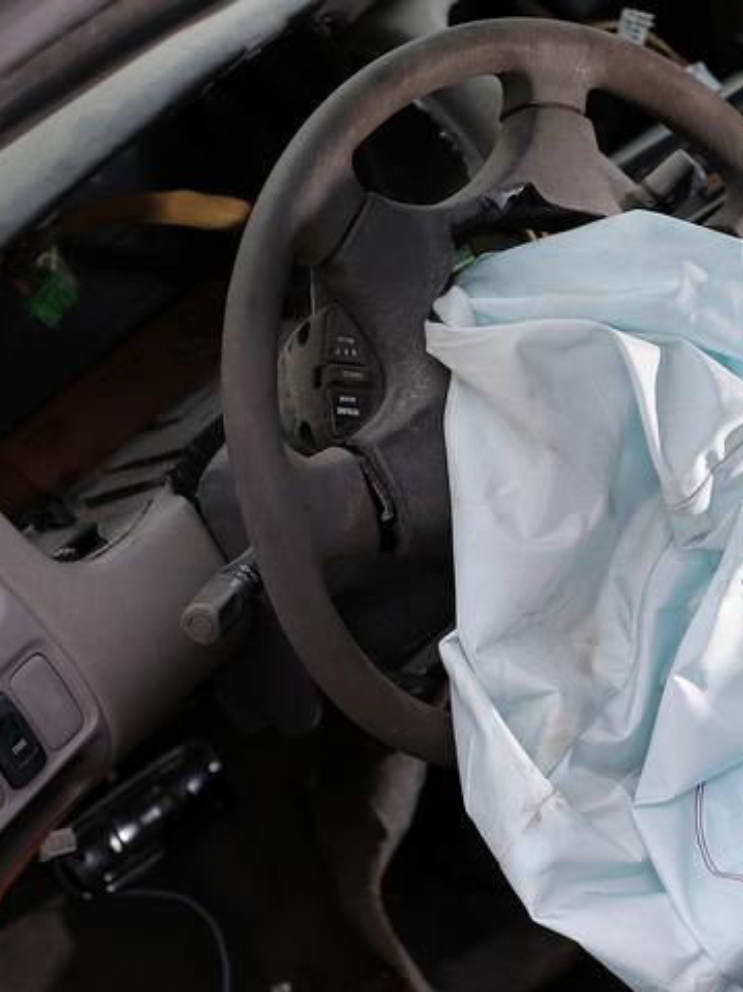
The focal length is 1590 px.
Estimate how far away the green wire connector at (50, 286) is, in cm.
138.9
